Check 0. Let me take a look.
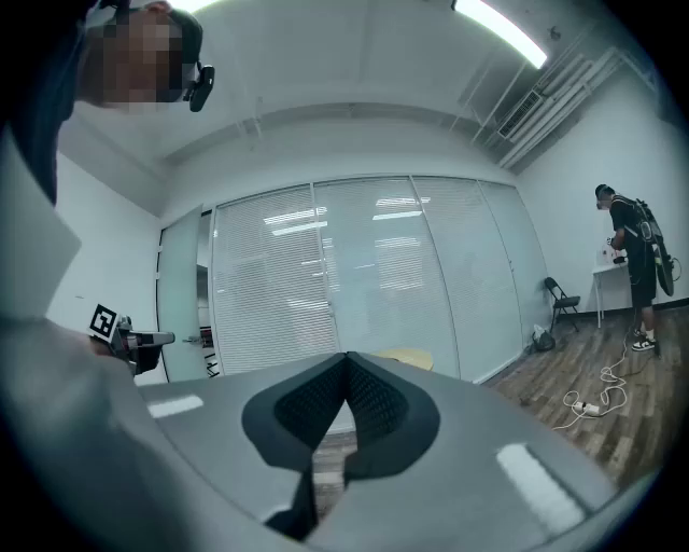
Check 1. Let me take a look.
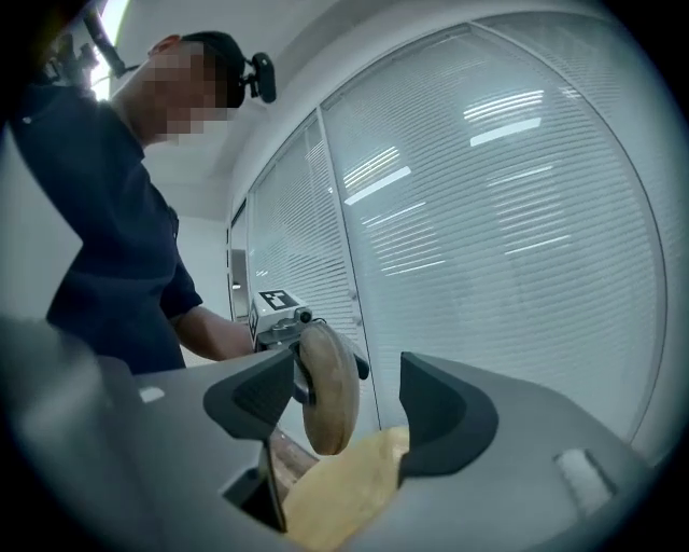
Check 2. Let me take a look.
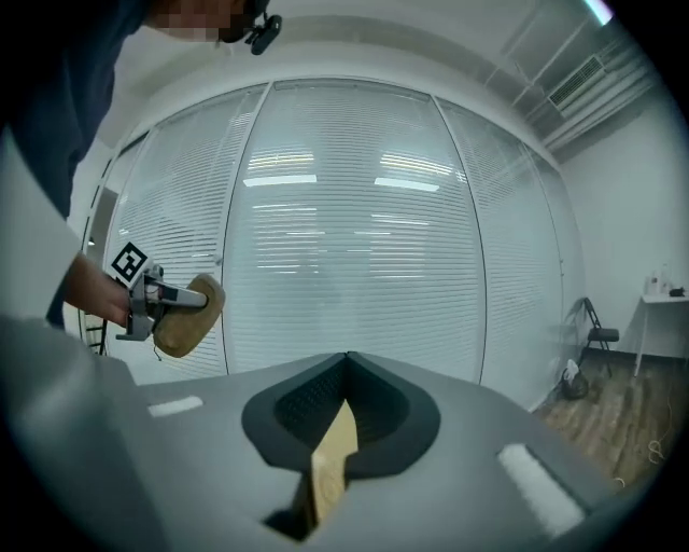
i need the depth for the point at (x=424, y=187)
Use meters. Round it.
Looks like 0.6 m.
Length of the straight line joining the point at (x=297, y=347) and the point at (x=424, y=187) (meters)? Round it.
Somewhere around 0.8 m.
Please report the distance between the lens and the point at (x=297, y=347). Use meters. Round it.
It's roughly 0.5 m from the lens.
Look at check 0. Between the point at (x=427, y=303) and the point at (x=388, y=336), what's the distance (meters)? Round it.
Straight line: 0.5 m.
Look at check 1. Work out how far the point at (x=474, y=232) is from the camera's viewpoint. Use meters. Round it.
Somewhere near 0.4 m.
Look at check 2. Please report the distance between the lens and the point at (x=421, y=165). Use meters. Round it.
0.6 m.
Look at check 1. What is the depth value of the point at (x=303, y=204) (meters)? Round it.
Looks like 0.9 m.
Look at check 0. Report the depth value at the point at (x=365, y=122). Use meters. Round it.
Close to 1.8 m.
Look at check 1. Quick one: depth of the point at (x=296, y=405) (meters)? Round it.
About 0.9 m.
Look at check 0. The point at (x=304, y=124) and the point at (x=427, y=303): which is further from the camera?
The point at (x=304, y=124) is the more distant one.
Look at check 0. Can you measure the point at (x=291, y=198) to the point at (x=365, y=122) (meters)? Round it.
1.6 m
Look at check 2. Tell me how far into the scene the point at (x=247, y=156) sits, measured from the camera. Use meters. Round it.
I'd say 0.6 m.
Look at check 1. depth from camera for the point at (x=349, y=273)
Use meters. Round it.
0.6 m.
